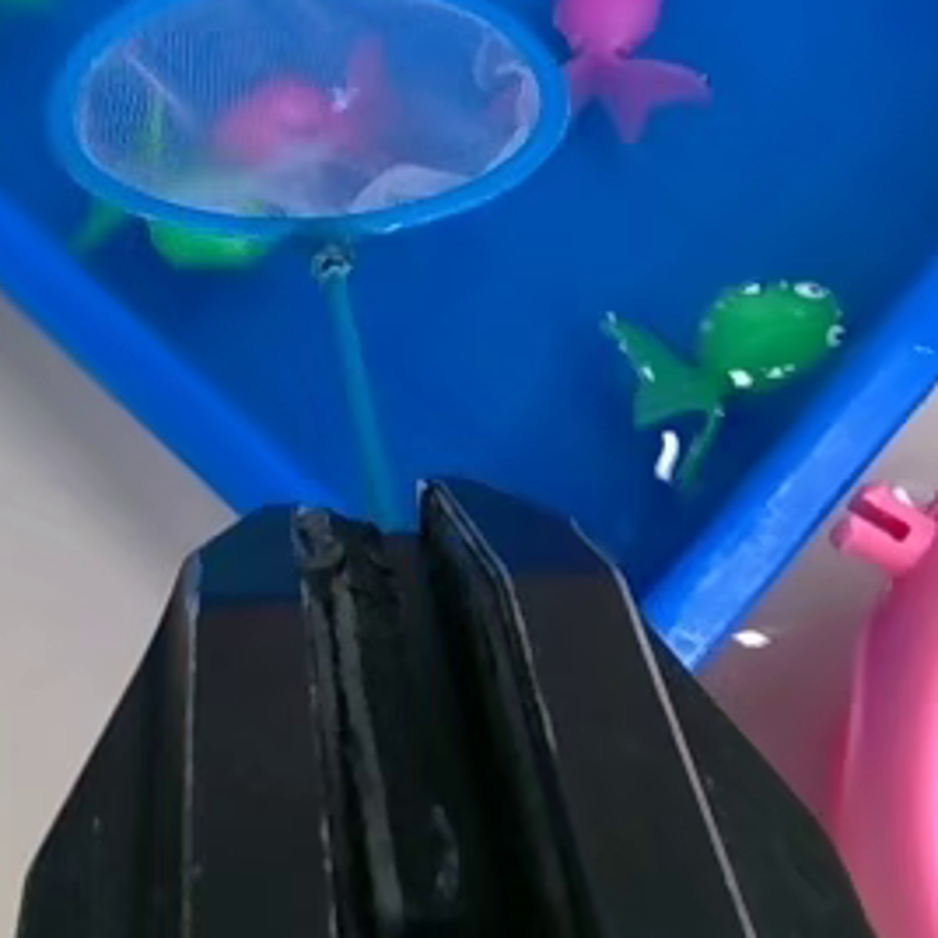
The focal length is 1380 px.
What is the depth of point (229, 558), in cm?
7.7
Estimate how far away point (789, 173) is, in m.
0.24
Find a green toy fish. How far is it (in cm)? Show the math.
Position in the image: (768, 334)
Edge pixels: (635, 402), (842, 336)
Apparent span = √((842 - 635)² + (402 - 336)²) = 217 px
Real span ≈ 3.5 cm
Distance from the camera = focal length × real span / apparent span = 1380 × 3.5 / 217 = 22.3 cm
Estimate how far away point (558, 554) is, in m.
0.08
